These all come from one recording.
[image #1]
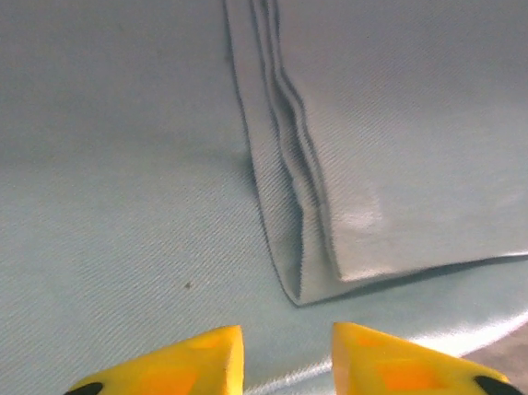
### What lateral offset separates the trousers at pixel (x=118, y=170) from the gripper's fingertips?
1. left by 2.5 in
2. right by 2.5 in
1

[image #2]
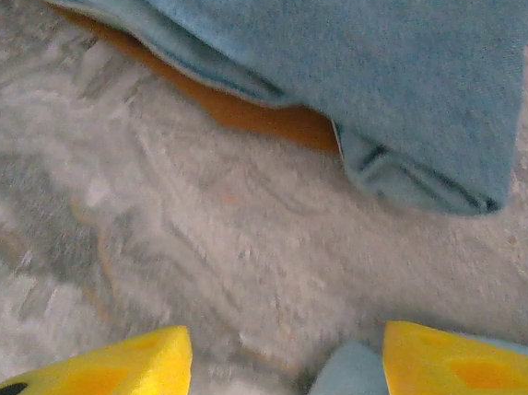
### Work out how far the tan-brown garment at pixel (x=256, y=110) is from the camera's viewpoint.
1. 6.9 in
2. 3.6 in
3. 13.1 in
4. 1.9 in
1

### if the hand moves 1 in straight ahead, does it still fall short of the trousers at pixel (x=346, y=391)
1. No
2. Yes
2

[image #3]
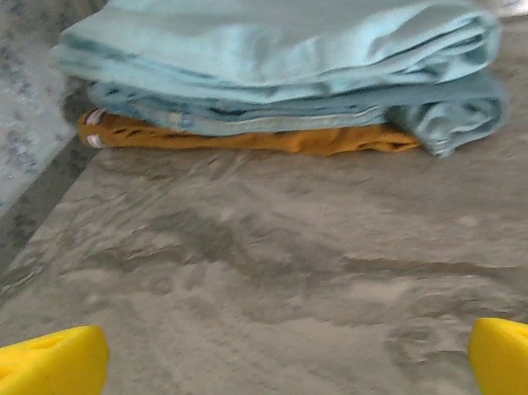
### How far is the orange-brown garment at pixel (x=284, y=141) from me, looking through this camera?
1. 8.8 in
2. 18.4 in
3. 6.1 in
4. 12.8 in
4

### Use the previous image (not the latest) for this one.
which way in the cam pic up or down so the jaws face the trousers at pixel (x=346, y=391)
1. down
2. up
1

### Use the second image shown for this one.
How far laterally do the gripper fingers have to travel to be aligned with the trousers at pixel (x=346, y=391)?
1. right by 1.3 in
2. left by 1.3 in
1

